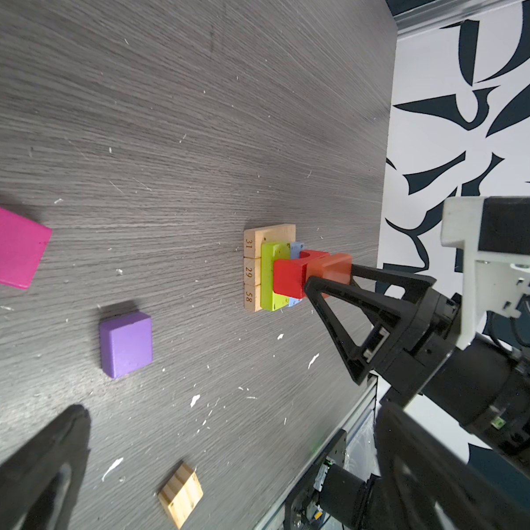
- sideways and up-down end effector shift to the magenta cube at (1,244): 10.0 cm to the left, then 3.2 cm up
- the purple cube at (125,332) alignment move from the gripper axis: 6.2 cm to the left, then 3.4 cm down
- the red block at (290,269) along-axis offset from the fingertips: 16.6 cm
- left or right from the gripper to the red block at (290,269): Right
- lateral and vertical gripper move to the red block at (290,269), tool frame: 5.7 cm to the right, then 4.2 cm down
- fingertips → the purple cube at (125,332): 10.7 cm
